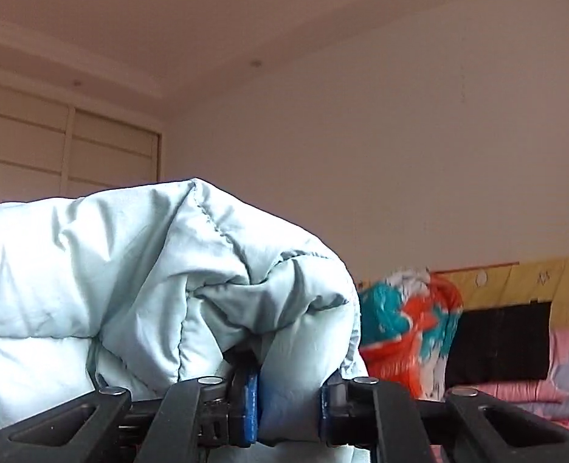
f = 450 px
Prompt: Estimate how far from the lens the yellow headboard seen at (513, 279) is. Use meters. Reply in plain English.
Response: Approximately 1.73 m.

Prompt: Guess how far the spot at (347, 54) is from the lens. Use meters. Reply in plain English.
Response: It's roughly 2.49 m from the lens.

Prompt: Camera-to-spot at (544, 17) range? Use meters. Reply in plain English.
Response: Close to 1.76 m.

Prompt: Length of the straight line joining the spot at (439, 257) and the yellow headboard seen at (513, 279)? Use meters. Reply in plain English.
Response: Around 0.40 m.

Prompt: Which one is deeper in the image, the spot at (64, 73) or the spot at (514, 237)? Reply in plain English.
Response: Probably the spot at (64, 73).

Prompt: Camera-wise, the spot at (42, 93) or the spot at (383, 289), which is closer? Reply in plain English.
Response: The nearer one is the spot at (383, 289).

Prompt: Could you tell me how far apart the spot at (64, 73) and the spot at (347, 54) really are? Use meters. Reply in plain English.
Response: Roughly 1.81 m.

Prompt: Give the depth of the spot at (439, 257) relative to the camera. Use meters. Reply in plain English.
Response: Close to 2.03 m.

